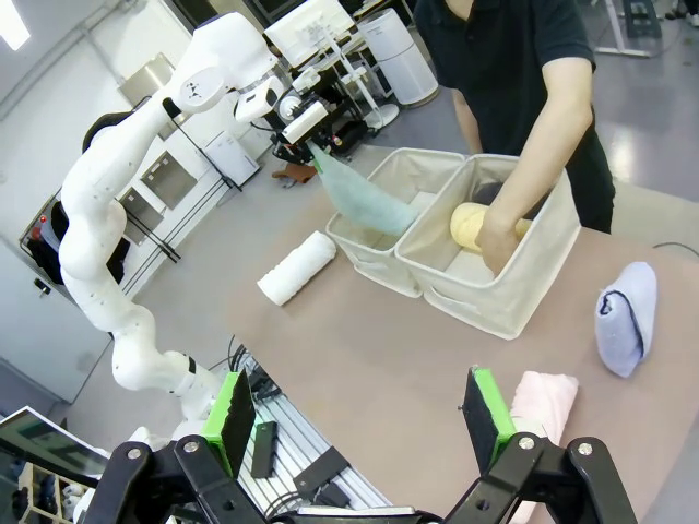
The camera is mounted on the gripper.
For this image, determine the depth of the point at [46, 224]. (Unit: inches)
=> 120.4
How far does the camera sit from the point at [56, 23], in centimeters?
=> 256.1
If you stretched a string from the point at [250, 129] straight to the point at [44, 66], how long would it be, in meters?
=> 2.437
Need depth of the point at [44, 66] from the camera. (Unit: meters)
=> 2.678
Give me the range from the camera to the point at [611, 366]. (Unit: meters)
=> 0.466
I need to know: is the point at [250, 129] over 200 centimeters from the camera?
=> Yes.
